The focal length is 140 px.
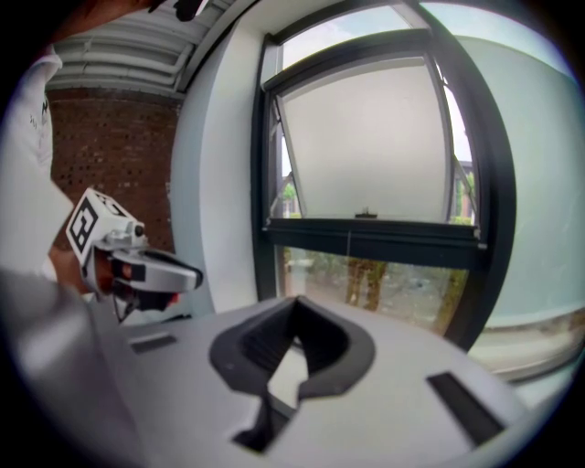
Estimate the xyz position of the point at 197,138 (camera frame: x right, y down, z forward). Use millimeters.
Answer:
(-414, -394, 447)

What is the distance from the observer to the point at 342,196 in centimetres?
72.4

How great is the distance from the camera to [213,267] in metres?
0.522

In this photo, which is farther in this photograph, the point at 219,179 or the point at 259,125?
the point at 259,125

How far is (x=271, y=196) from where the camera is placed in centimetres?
69.4

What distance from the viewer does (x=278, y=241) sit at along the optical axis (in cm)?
63.3

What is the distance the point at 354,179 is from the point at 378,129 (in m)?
0.270

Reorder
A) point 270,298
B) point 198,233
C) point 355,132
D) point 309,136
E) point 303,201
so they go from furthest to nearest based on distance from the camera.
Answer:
point 303,201
point 270,298
point 309,136
point 355,132
point 198,233

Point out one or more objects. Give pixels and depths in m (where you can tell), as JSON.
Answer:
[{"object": "dark crossbar", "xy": [366, 232], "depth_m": 0.401}, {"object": "window", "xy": [266, 182]}, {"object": "thin pull cord", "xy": [349, 239]}]

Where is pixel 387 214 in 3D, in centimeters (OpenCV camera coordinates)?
(46.7, -8.4, 61.9)

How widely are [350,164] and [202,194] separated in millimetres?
686

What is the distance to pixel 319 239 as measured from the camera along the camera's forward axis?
0.500 metres

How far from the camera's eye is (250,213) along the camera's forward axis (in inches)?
26.32

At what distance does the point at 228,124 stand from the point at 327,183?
1.919 ft

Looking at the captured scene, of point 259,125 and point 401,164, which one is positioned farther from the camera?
point 259,125

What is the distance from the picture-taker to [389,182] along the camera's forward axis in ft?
1.826

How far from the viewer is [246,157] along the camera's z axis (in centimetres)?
61.1

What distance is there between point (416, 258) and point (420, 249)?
0.101 feet
